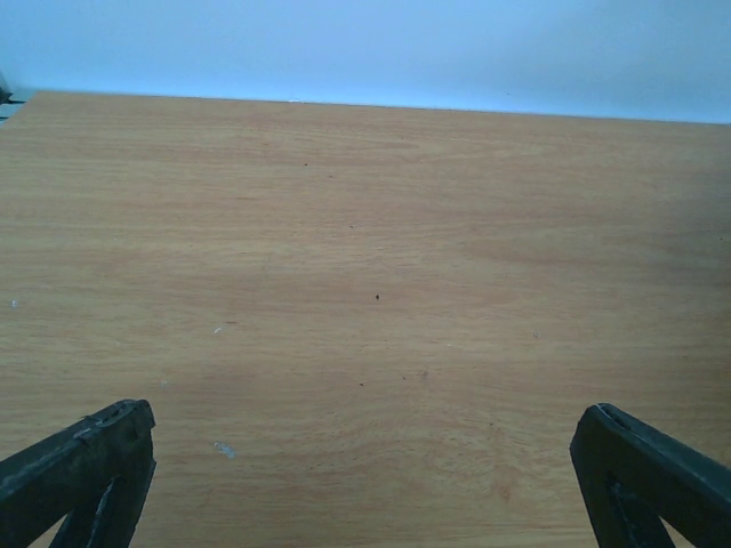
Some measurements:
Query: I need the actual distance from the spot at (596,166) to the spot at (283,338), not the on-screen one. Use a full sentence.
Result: A straight line from the spot at (596,166) to the spot at (283,338) would be 291 mm long.
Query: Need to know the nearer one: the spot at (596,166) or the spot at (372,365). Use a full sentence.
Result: In the depth comparison of the spot at (596,166) and the spot at (372,365), the closer one is the spot at (372,365).
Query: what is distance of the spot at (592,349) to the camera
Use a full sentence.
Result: In camera coordinates, the spot at (592,349) has a depth of 226 mm.
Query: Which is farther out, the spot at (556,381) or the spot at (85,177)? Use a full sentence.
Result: Looking at the spot at (556,381) and the spot at (85,177), the one further back is the spot at (85,177).
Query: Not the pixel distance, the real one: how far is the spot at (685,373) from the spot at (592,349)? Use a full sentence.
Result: From the spot at (685,373) to the spot at (592,349) it is 45 mm.
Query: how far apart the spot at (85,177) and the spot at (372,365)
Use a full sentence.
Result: The direct distance between the spot at (85,177) and the spot at (372,365) works out to 237 mm.
